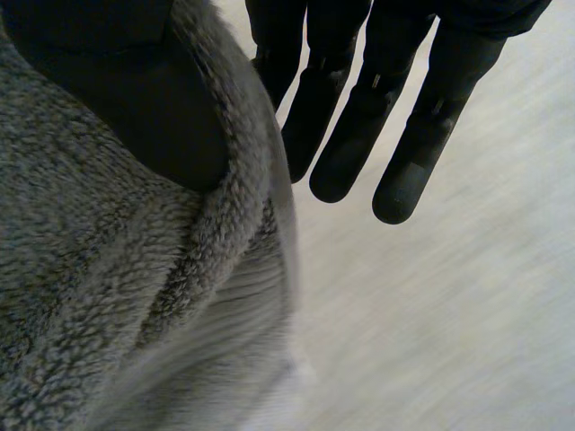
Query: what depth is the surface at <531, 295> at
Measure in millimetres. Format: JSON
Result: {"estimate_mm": 506}
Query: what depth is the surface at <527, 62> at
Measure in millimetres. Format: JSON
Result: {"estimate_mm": 583}
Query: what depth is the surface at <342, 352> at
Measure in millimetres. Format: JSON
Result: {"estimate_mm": 473}
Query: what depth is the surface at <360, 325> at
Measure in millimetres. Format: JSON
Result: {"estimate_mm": 482}
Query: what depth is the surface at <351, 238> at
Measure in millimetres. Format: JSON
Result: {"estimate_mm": 504}
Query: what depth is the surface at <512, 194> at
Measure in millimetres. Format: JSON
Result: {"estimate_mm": 535}
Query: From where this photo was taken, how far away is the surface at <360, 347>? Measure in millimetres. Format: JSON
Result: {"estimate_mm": 476}
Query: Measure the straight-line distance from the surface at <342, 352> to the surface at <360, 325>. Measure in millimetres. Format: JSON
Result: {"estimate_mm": 43}
